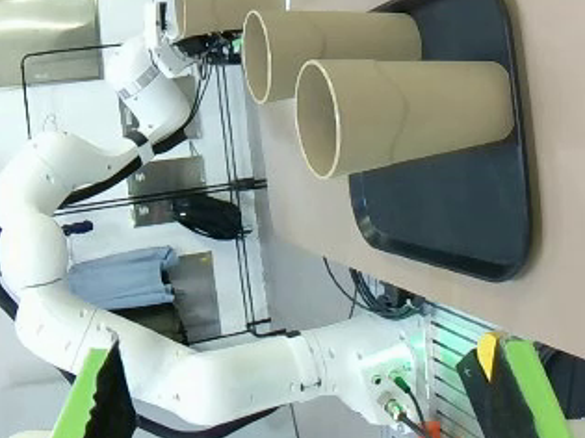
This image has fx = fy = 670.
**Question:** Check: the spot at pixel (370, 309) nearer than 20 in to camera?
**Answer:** No

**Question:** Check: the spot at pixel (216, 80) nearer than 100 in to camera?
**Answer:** No

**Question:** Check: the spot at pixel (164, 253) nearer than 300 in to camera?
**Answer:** Yes

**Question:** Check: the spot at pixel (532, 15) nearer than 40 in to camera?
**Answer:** Yes

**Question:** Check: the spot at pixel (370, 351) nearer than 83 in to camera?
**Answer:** Yes

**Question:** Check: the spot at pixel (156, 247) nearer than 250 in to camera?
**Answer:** Yes

